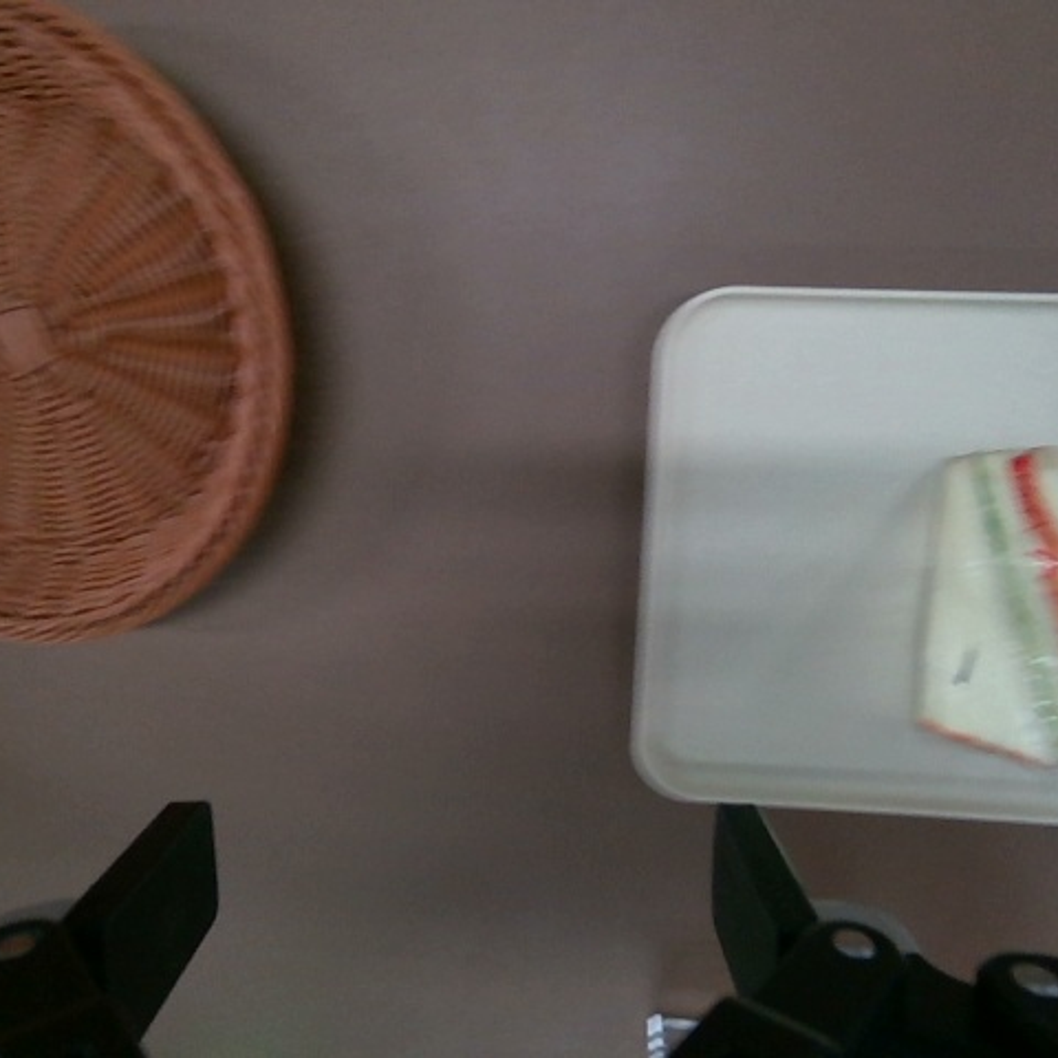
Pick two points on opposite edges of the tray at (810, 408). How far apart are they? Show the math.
True size ≈ 27.0 cm
Edges: (932, 815), (943, 293)
Size in pixels = √((943 - 932)² + (815 - 293)²) = 522 px
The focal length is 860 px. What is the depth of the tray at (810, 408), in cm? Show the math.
Distance from the camera = focal length × true size / size in pixels = 860 × 27.0 / 522 = 44.5 cm
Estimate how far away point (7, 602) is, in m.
0.430
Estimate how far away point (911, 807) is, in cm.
45.7
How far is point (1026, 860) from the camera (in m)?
0.463
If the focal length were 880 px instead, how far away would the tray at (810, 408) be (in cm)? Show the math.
Distance from the camera = focal length × true size / size in pixels = 880 × 27.0 / 522 = 45.5 cm
